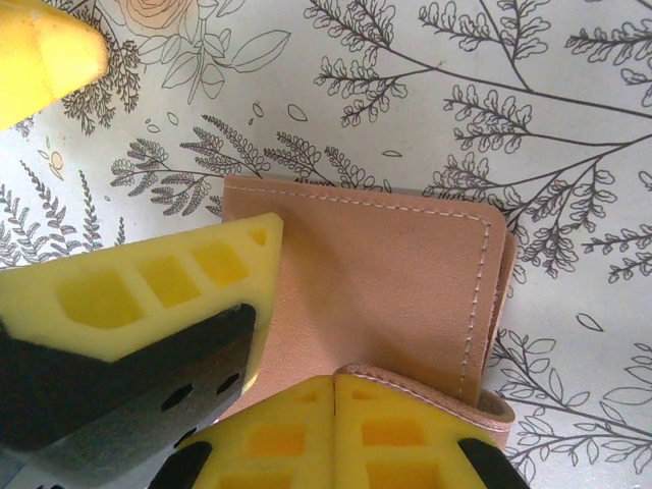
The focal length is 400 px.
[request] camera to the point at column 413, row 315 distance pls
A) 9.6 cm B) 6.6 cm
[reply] A)
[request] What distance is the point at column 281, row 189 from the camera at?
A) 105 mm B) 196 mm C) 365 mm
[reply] A)
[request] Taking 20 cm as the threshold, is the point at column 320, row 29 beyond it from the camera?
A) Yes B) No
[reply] B)
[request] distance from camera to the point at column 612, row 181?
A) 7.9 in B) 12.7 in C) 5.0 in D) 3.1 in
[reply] D)
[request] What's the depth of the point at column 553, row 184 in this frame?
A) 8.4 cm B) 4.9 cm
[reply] A)
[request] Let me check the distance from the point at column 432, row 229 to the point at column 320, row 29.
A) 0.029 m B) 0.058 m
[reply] B)
